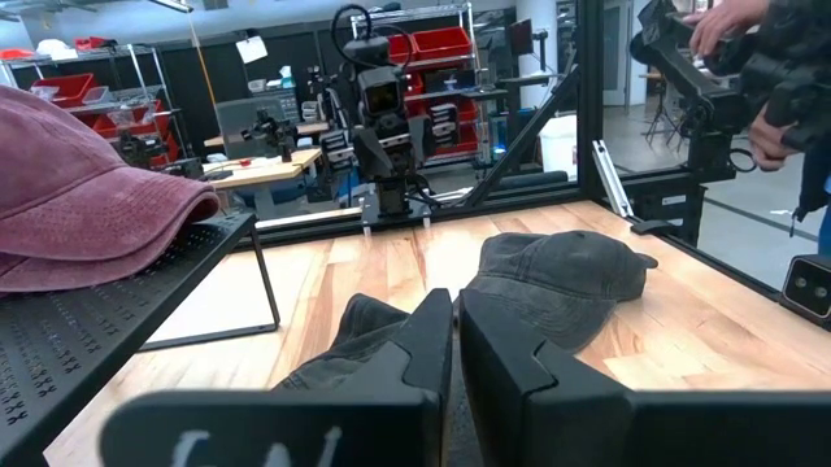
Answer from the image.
side-to-side offset of the maroon hat at (94, 209) from fingertips -> Left: 253 millimetres.
tcp to the maroon hat at (94, 209) along the approach axis, how far -> 201 millimetres.
